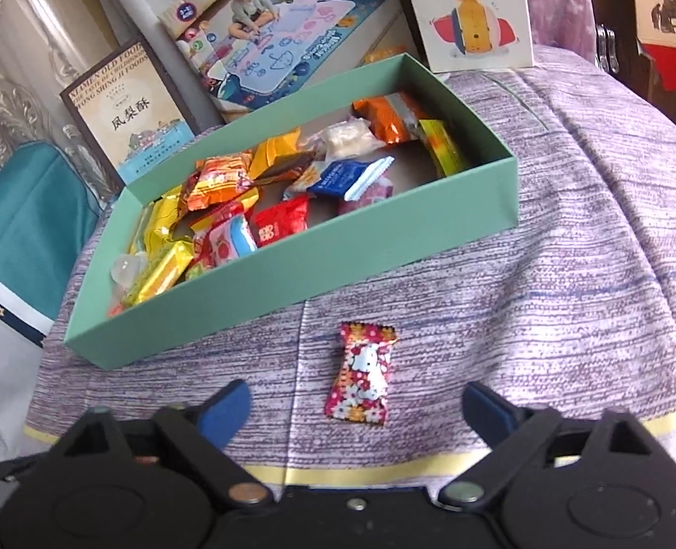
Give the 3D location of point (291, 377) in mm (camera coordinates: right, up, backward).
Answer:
(-29, -64, -223)

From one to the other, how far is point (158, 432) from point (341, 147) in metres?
0.273

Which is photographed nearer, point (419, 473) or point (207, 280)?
point (419, 473)

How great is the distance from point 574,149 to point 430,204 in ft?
0.534

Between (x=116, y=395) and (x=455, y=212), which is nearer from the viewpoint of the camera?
(x=455, y=212)

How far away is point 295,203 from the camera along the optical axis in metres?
0.298

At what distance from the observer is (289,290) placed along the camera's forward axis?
0.809 feet

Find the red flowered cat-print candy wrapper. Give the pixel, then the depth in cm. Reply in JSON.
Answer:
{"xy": [363, 373], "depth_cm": 19.7}

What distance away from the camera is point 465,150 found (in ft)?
0.863

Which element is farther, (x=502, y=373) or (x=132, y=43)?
(x=132, y=43)

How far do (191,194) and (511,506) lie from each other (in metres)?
0.337

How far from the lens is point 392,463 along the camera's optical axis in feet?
0.549

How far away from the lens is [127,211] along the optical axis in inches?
15.87

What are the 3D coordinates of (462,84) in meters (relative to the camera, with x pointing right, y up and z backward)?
(0.142, 0.225, -0.373)

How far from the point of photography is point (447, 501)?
0.051 meters

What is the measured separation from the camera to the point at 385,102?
0.346m

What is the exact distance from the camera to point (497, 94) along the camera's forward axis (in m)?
0.335

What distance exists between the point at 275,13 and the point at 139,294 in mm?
396
